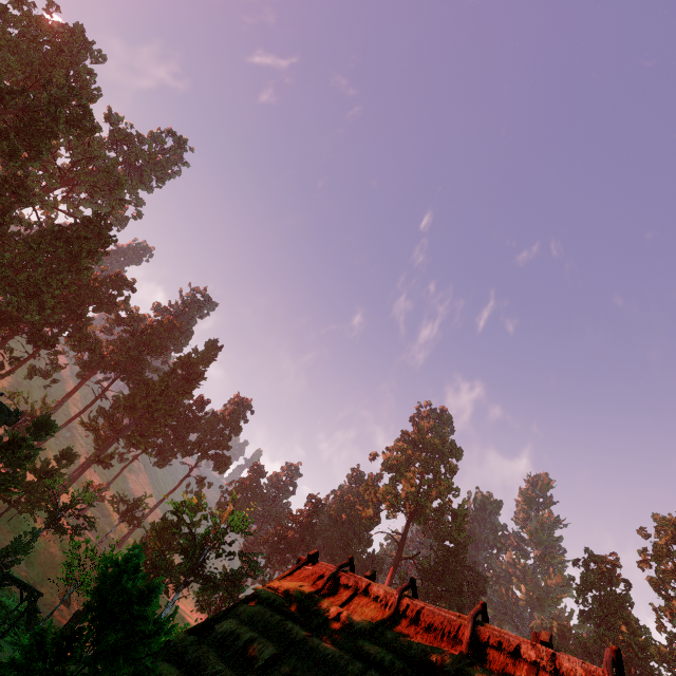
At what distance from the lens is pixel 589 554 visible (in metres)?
53.5

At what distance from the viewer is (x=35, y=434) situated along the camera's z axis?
27344mm

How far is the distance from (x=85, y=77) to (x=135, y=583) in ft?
251

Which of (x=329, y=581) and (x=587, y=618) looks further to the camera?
(x=587, y=618)

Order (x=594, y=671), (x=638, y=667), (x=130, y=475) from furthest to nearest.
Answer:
1. (x=130, y=475)
2. (x=638, y=667)
3. (x=594, y=671)

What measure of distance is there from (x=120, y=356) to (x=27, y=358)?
414 inches

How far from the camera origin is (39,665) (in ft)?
10.1

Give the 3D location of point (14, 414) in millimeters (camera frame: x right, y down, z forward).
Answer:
(-18632, 4407, 19453)

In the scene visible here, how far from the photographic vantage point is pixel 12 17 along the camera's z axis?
4997 cm

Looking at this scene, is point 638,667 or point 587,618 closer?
point 638,667

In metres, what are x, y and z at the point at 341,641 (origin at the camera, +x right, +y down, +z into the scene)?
(0.08, 6.29, 7.00)

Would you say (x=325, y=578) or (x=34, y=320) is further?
(x=34, y=320)

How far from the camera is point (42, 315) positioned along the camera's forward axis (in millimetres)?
40594

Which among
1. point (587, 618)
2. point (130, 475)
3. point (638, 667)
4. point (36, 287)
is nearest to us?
point (36, 287)

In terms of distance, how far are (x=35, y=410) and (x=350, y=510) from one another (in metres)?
53.9

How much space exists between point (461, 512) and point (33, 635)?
61.8 metres

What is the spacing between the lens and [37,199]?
151 ft

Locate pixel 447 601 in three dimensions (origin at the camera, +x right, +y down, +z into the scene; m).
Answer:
(15.01, 36.18, 46.41)

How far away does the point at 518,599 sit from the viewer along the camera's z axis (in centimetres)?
7731

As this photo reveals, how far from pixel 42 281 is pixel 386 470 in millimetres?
58156

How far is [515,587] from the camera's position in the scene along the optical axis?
76500 millimetres

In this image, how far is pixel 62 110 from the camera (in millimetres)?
40125

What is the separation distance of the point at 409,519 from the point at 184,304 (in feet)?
191
